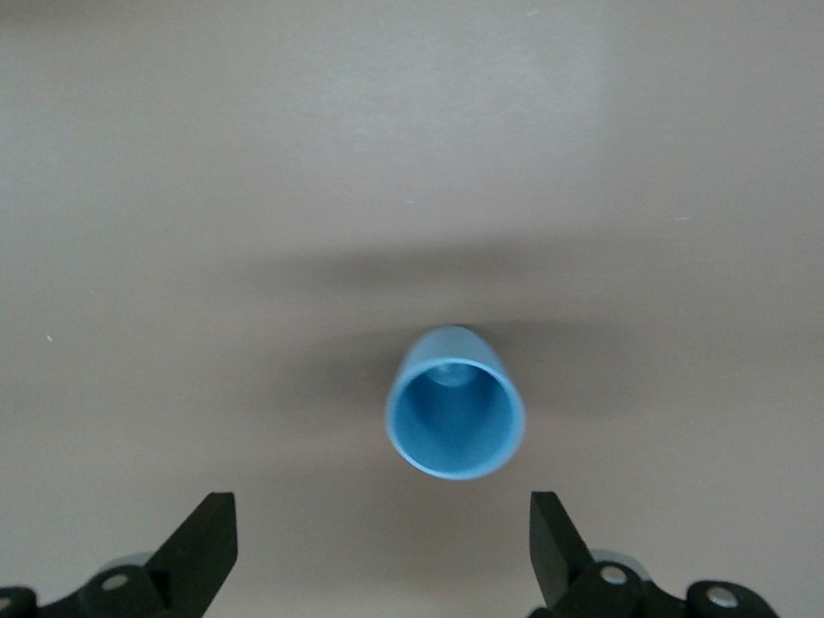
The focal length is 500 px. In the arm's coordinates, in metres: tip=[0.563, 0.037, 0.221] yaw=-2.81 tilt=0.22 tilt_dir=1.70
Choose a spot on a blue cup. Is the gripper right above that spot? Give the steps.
Blue cup: pixel (456, 419)
Spot straight below the gripper: (415, 307)
Gap right in the image ≈ 0.031 m
Gap up in the image ≈ -0.077 m
Image right, in the arm's axes = (cos(yaw), sin(yaw)) = (cos(-2.81), sin(-2.81)) = (-0.946, -0.326)
Image up, in the arm's axes = (-sin(yaw), cos(yaw)) = (0.326, -0.946)
Move = gap right * image right + gap up * image up = 0.031 * (-0.946, -0.326) + (-0.077) * (0.326, -0.946) = (-0.054, 0.063) m
New position = tip + move = (0.563, 0.037) + (-0.054, 0.063) = (0.509, 0.100) m
Distance to move = sqrt((-0.054)^2 + 0.063^2) = 0.083 m
Lined up (within 0.02 m)? 0.083 >= 0.02, so no
